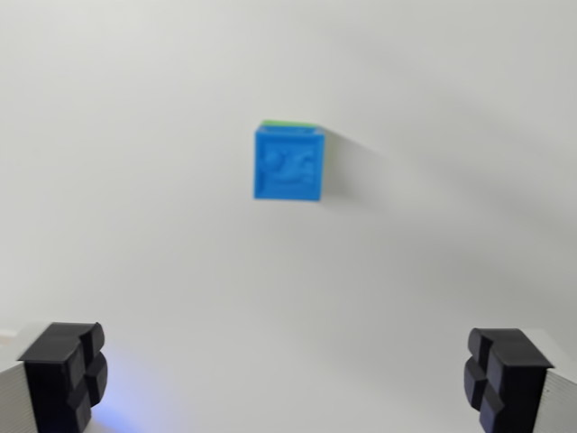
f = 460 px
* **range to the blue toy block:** 358 millimeters
